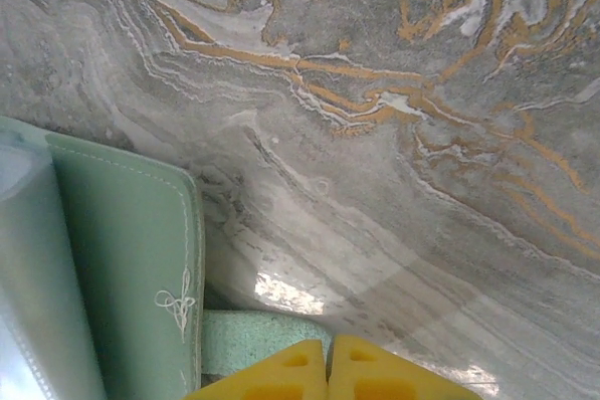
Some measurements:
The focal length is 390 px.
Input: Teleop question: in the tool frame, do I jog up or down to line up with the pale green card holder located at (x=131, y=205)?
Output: To aim directly at the pale green card holder located at (x=131, y=205), the end effector must shift, in its own frame, up.
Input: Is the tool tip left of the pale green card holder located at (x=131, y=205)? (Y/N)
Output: N
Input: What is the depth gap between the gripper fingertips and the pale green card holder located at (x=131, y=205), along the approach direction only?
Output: In the pointing direction, the distance still to close between the jaws and the pale green card holder located at (x=131, y=205) is 2.3 centimetres.
